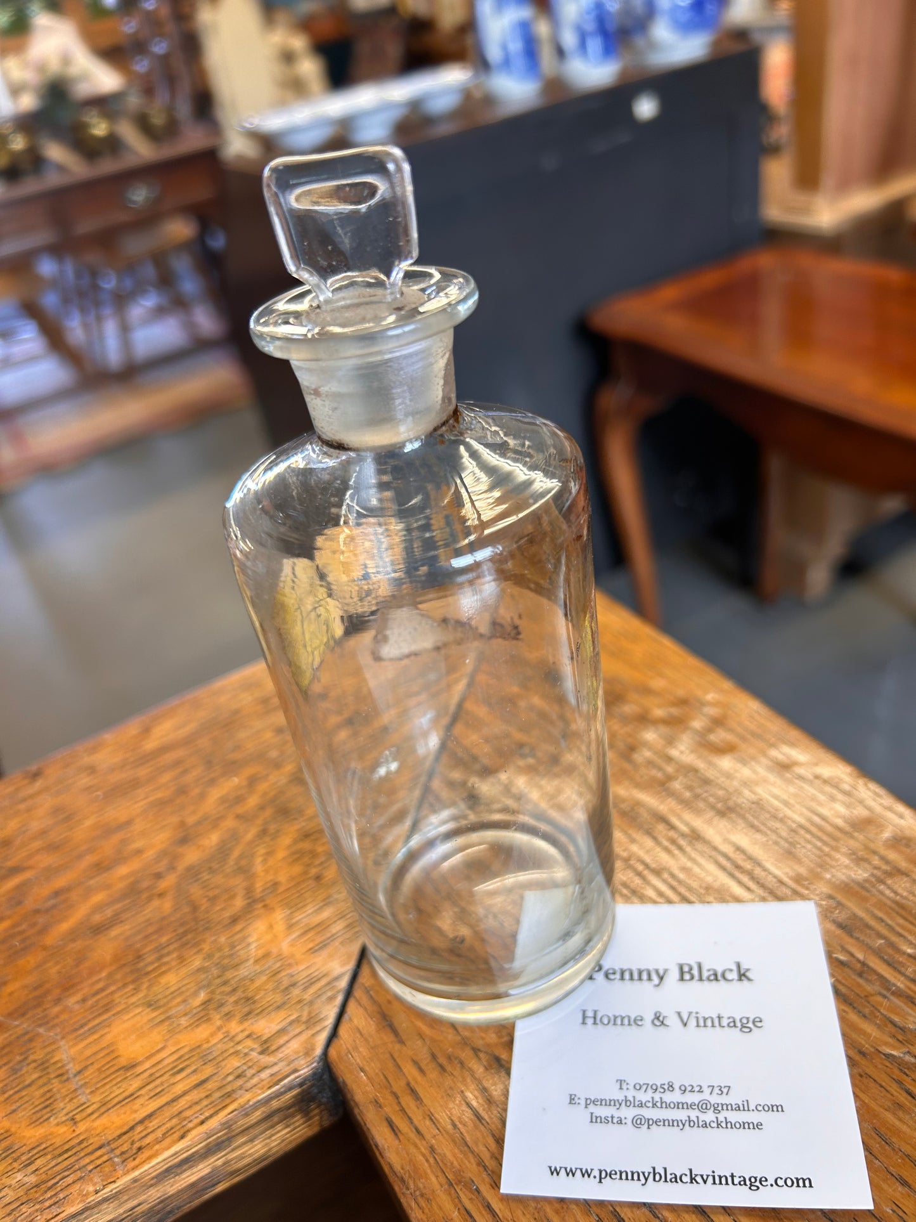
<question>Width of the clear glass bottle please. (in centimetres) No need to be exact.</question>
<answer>5 centimeters.</answer>
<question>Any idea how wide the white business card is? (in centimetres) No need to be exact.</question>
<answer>6 centimeters.</answer>
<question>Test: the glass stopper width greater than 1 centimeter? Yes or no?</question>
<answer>Yes.</answer>
